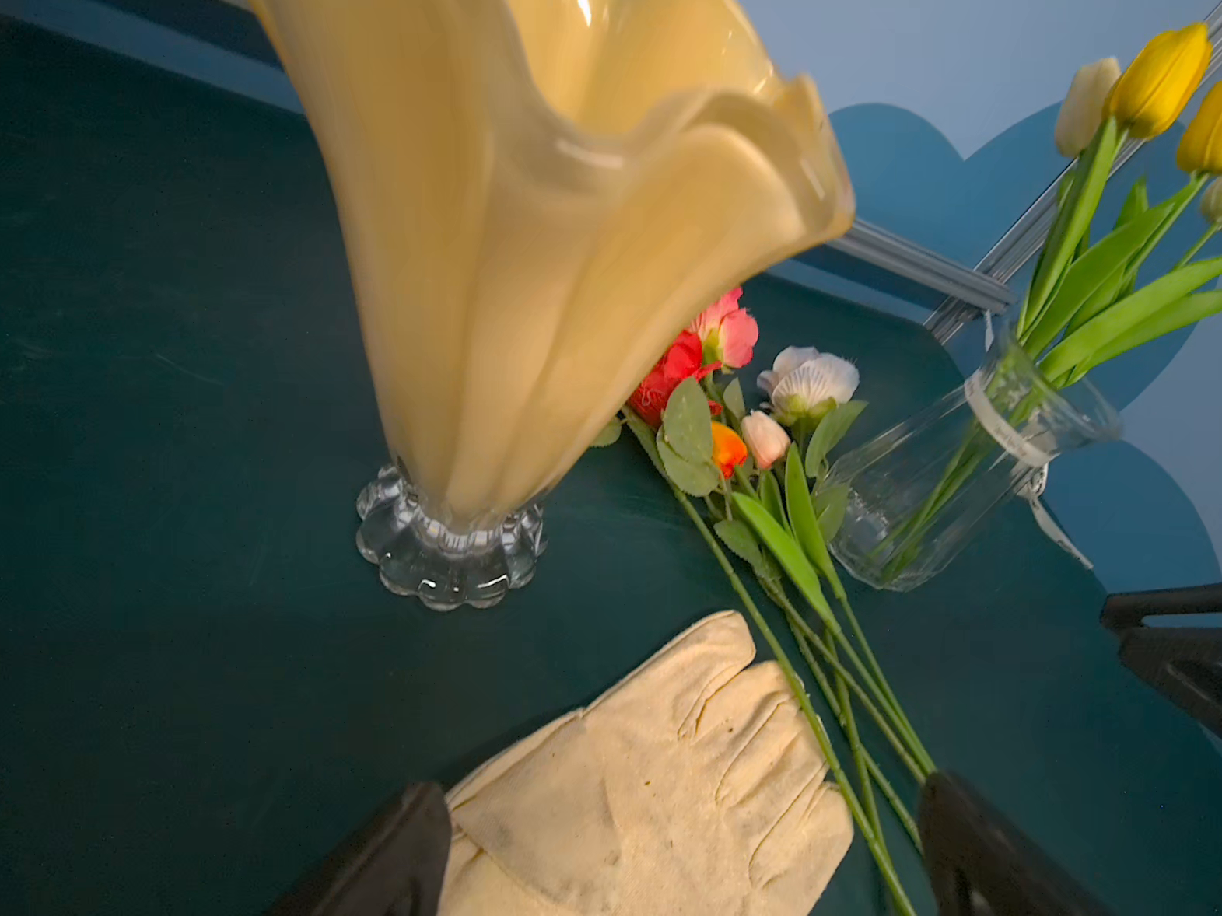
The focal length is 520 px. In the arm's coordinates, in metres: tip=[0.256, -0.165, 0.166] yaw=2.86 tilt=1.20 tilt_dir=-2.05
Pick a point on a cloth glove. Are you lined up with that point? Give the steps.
Cloth glove: pixel (667, 804)
Spot straight below the gripper: (506, 859)
Gap right in the picture ≈ 0.070 m
Gap up in the picture ≈ 0.023 m
Picture right, in the arm's axes = (cos(yaw), sin(yaw)) = (cos(2.86), sin(2.86)) = (-0.961, 0.278)
Picture up, in the arm's axes = (-sin(yaw), cos(yaw)) = (-0.278, -0.961)
Move = gap right × picture right + gap up × picture up = 0.070 × (-0.961, 0.278) + 0.023 × (-0.278, -0.961) = (-0.074, -0.003) m
New position = tip + move = (0.256, -0.165) + (-0.074, -0.003) = (0.182, -0.168) m
Distance to move = √((-0.074)² + (-0.003)²) = 0.074 m
Lined up (within 0.02 m)? 0.074 ≥ 0.02, so no
